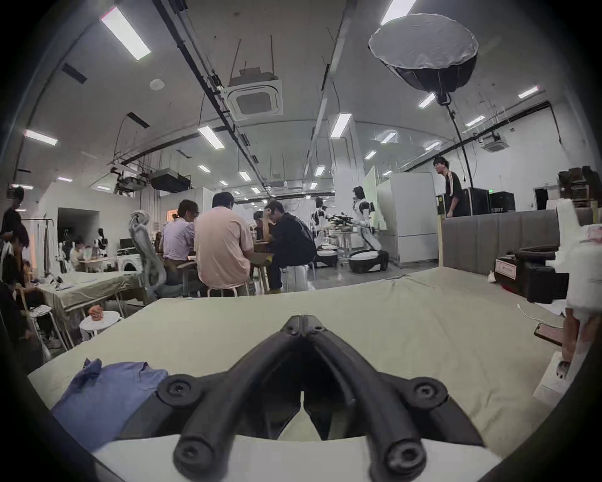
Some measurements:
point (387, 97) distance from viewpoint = 394cm.
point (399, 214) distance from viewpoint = 298cm.
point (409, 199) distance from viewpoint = 292cm.
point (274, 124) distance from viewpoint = 566cm.
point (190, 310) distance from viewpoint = 77cm.
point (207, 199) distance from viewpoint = 624cm.
